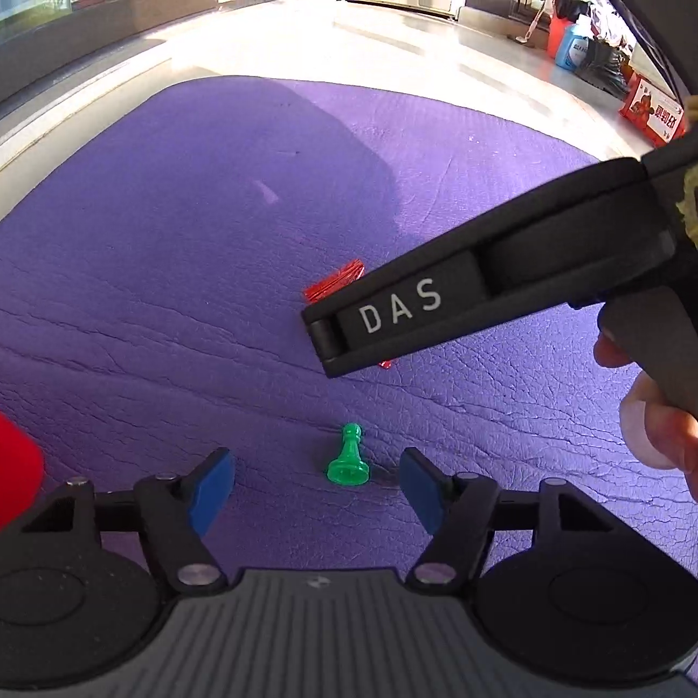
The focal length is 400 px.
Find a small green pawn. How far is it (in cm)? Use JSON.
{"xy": [347, 457], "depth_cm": 15.7}
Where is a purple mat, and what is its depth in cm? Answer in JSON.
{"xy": [159, 269], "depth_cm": 22.8}
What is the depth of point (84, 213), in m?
0.262
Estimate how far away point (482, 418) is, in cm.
18.2
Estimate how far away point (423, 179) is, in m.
0.298
